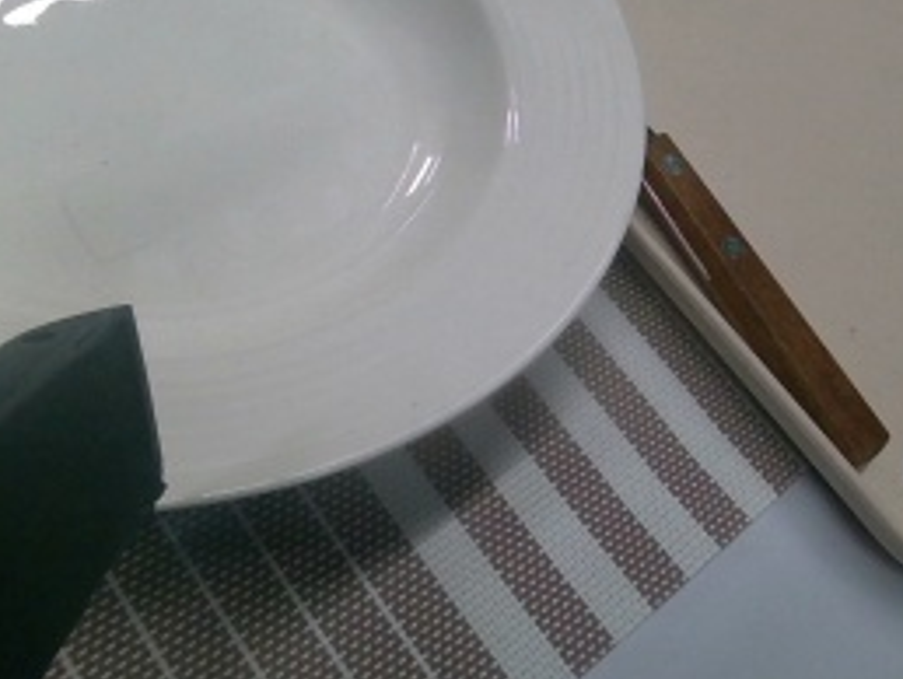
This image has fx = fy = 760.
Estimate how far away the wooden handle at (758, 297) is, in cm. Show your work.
Actual span ≈ 1.5 cm
Edges: (729, 320), (777, 284)
Span in pixels = √((777 − 729)² + (320 − 284)²) = 60 px
Depth = focal length × actual span / span in pixels = 760 × 1.5 / 60 = 19.0 cm
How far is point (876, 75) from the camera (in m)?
0.25
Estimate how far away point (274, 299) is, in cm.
16.3
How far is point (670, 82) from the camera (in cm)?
22.8
